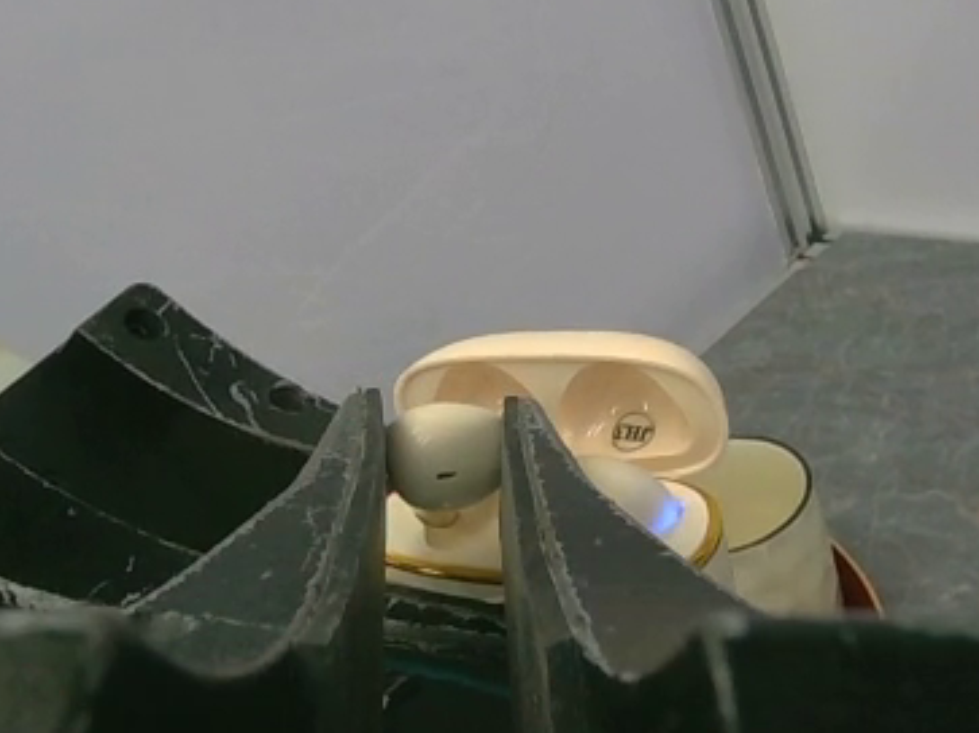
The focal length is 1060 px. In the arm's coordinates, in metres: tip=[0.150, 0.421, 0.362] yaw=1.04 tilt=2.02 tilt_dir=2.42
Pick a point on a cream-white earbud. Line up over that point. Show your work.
Cream-white earbud: at (443, 448)
Where the gripper would land: (450, 424)
Offset right in the image ~ 0.000 m
Offset up in the image ~ -0.008 m
Image right, in the arm's axes = (cos(yaw), sin(yaw)) = (cos(1.04), sin(1.04)) = (0.506, 0.862)
Image up, in the arm's axes = (-sin(yaw), cos(yaw)) = (-0.862, 0.506)
Move = offset right * image right + offset up * image up = 0.000 * (0.506, 0.862) + (-0.008) * (-0.862, 0.506) = (0.007, -0.004) m
Target = tip + move = (0.150, 0.421) + (0.007, -0.004) = (0.157, 0.417) m
Length of the move = sqrt(0.007**2 + (-0.004)**2) = 0.008 m
Already lined up (within 0.02 m)? 0.008 < 0.02, so yes
